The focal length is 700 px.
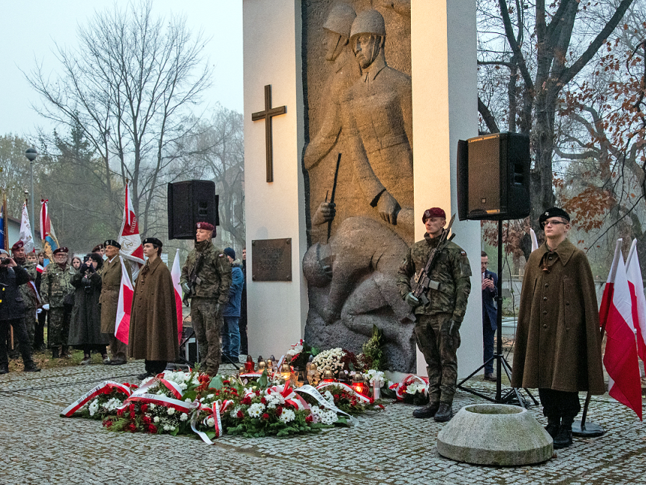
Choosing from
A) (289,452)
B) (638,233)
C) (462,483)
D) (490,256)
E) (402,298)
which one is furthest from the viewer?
(490,256)

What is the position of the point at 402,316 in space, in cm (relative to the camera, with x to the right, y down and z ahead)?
(89, 83, 784)

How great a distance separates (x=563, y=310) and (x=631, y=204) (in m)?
17.2

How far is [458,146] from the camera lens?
6759 millimetres

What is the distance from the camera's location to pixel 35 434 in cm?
599

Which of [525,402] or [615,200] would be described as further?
[615,200]

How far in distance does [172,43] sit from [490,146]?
79.3 ft

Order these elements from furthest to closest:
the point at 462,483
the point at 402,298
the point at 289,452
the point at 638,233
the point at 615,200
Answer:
the point at 638,233
the point at 615,200
the point at 402,298
the point at 289,452
the point at 462,483

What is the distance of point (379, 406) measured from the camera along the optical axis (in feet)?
22.5

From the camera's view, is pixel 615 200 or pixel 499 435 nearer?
pixel 499 435

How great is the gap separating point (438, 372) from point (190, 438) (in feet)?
7.68

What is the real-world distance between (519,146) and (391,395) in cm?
290

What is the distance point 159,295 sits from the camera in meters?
8.82

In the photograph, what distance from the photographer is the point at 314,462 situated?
16.0 feet

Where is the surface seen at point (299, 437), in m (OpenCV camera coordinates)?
(-0.19, 1.59, 5.73)

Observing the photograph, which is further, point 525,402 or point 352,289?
point 352,289

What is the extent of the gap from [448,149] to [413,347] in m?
2.19

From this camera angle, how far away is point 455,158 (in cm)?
743

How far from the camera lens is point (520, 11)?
15180mm

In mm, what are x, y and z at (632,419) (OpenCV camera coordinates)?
(2709, 1553, 6118)

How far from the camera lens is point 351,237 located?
27.5 feet

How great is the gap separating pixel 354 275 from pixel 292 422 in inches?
113

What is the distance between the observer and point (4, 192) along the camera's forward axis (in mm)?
12922
